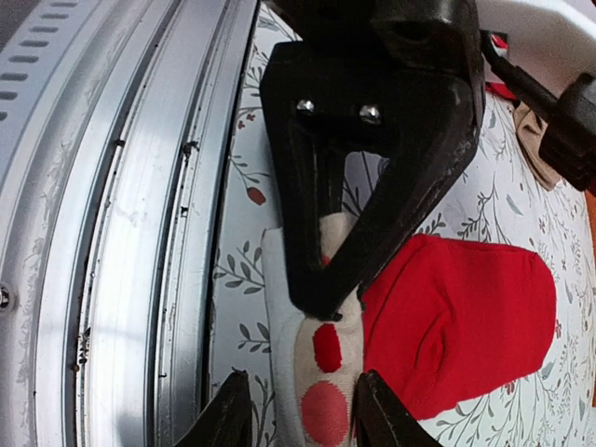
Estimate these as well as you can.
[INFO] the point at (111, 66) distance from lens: 11.5 cm
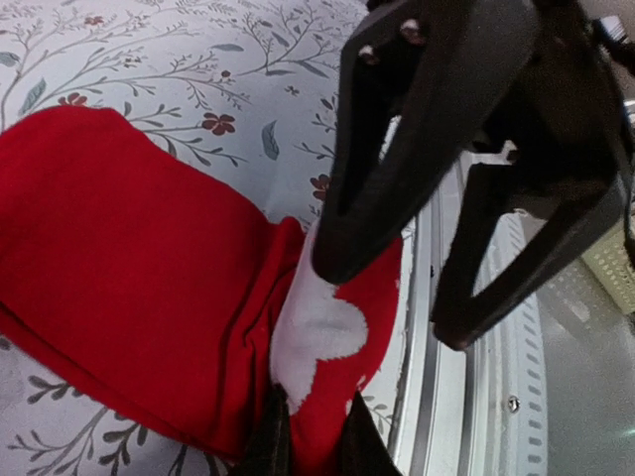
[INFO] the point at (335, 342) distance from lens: 8.3 cm
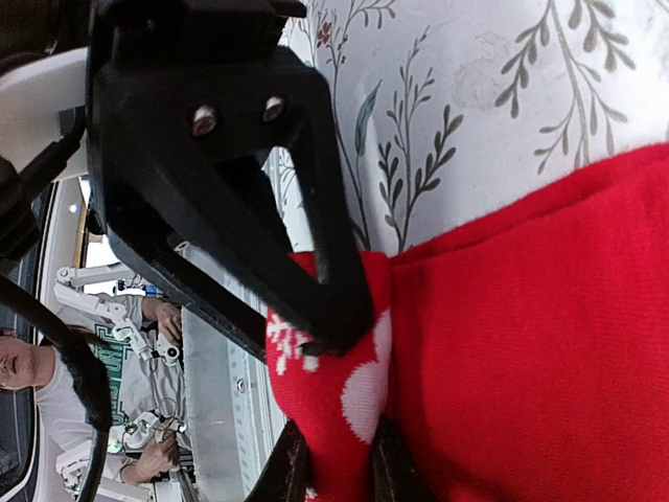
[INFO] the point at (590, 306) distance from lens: 5.1 cm
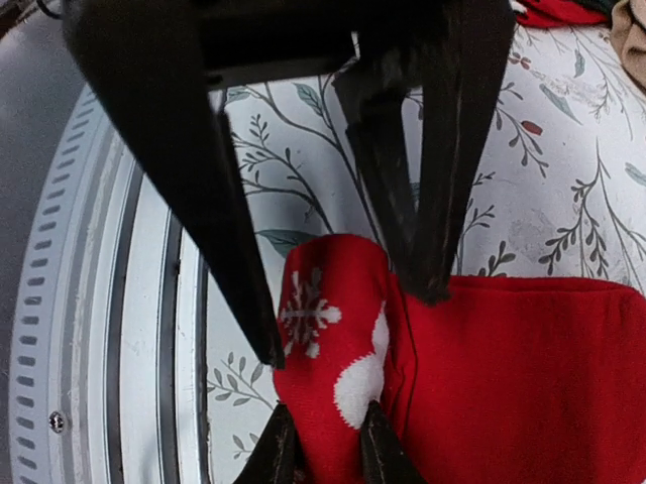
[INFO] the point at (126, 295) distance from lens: 13.4 cm
